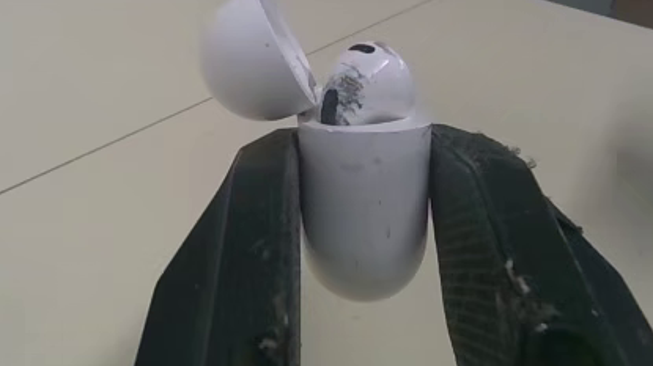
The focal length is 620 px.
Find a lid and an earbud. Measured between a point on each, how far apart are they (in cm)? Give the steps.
Lid: at (257, 73), depth ≈ 8.8 cm
Earbud: at (368, 88), depth ≈ 8.8 cm
Gap in the image plane ≈ 1.6 cm
Depth gap = 8.8 − 8.8 = 0.0 cm
Straight-line distance = √(gap in the image plane² + depth gap²) = √(1.6² + 0.0²) = 1.6 cm
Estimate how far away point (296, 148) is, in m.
0.09
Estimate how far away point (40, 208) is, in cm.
23.6
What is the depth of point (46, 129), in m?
0.28
